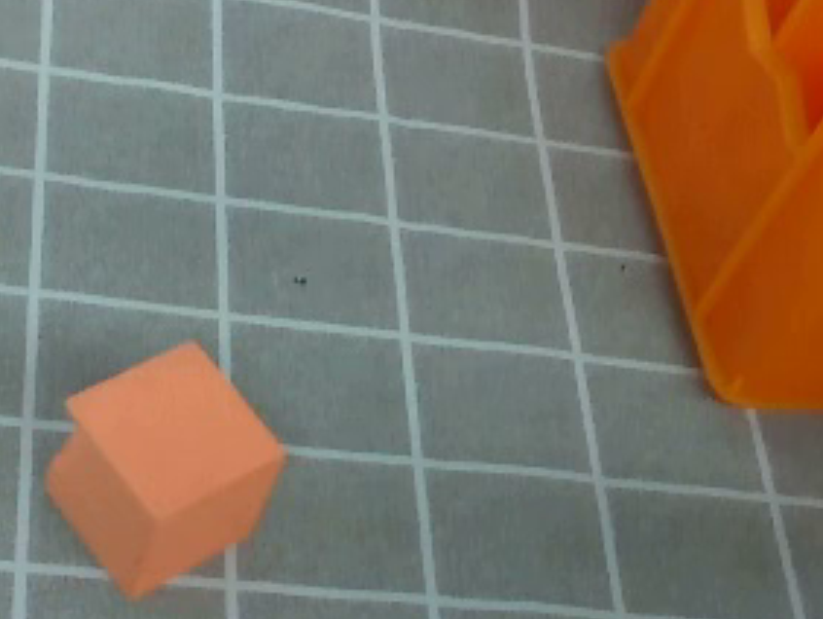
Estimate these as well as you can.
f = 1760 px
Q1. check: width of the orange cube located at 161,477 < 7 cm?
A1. Yes

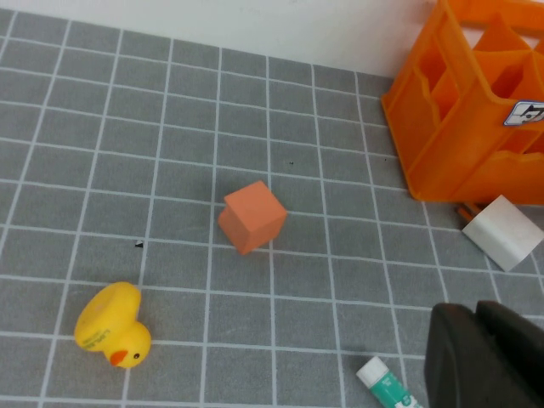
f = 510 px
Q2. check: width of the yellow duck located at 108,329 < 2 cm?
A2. No

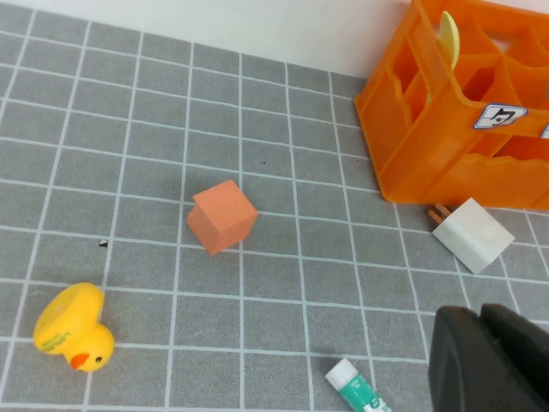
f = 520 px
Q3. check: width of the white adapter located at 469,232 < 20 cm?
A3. Yes

